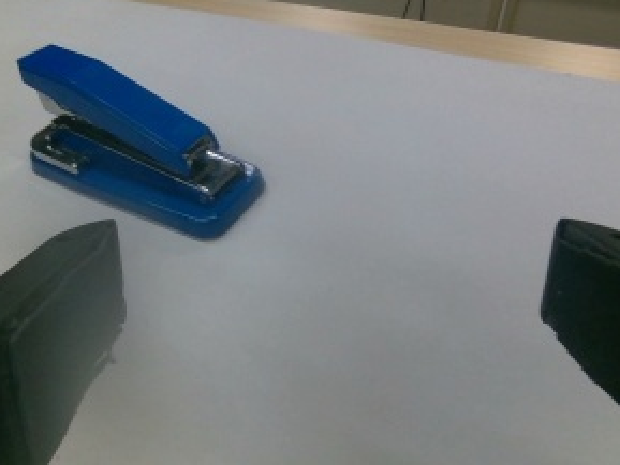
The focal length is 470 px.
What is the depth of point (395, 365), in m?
0.166
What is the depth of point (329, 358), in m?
0.169
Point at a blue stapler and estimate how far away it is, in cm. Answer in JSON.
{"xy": [125, 148], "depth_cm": 23.3}
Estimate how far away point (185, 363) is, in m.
0.171
